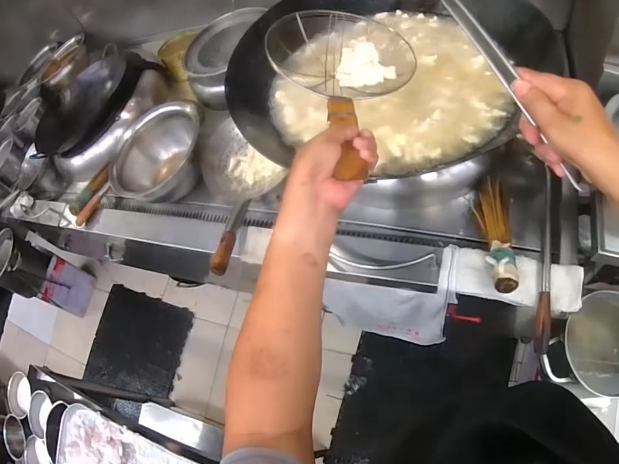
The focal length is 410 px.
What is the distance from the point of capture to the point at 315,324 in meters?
0.396

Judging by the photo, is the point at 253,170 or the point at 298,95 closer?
the point at 298,95

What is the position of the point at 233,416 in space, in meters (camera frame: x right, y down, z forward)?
(-0.079, 0.170, 0.350)

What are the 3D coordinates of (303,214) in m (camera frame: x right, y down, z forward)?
(-0.006, -0.018, 0.398)

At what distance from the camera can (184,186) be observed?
3.418 ft

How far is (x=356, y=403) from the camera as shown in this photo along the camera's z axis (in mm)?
1380

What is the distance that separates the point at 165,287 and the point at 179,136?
99.6 cm

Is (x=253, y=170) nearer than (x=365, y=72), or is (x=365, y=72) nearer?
(x=365, y=72)

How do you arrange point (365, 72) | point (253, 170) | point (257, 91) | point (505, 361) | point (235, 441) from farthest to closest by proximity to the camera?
1. point (505, 361)
2. point (253, 170)
3. point (257, 91)
4. point (365, 72)
5. point (235, 441)

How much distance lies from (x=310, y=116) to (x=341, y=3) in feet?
1.154

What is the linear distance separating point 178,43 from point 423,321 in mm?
1195

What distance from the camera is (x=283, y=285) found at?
381mm

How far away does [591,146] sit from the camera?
26.0cm

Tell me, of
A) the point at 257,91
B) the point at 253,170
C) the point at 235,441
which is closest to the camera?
the point at 235,441

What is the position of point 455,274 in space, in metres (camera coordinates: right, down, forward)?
(0.275, 0.080, 0.724)

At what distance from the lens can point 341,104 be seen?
0.550 m

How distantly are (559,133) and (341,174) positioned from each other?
21.5 cm

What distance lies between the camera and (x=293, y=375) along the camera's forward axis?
1.187ft

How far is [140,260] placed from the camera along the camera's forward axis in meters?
1.727

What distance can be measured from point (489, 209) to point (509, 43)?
403mm

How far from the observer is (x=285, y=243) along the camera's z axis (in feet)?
1.289

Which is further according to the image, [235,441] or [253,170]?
[253,170]

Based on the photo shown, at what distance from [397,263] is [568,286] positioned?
1.113ft
